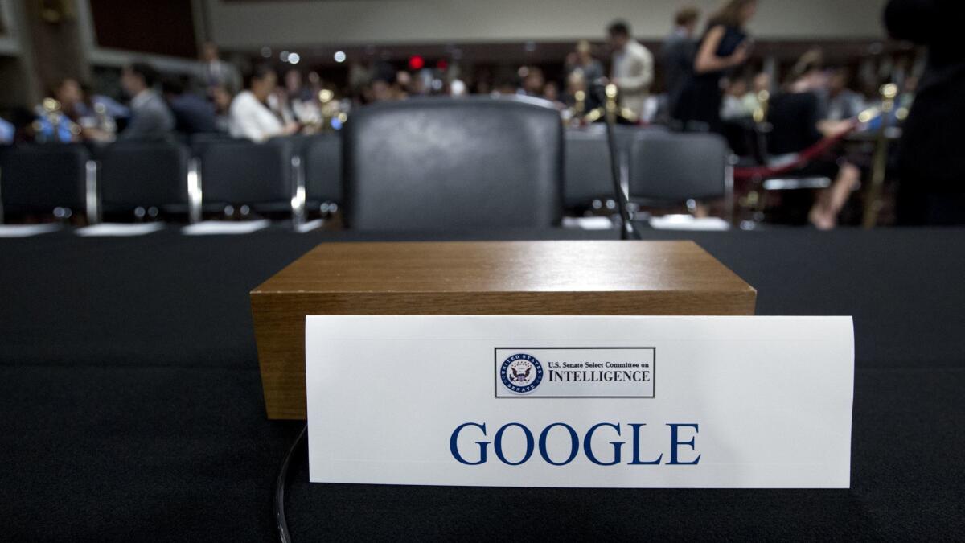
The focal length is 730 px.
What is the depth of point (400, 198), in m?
1.83
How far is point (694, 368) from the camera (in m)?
0.74
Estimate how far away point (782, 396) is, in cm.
73.8
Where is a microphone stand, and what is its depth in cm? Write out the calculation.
Location: (614, 158)
Opposite edges: (599, 82), (626, 239)
Size in pixels = sqrt((626 - 599)^2 + (239 - 82)^2) = 159 px
Actual size: about 28.8 cm
Depth = focal length * actual size / size in pixels = 730 * 28.8 / 159 = 132.2 cm
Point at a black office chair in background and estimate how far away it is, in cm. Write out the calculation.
Location: (453, 164)
Opposite edges: (344, 168), (560, 160)
Size in pixels = sqrt((560 - 344)^2 + (168 - 160)^2) = 216 px
Actual size: about 54.1 cm
Depth = focal length * actual size / size in pixels = 730 * 54.1 / 216 = 182.8 cm
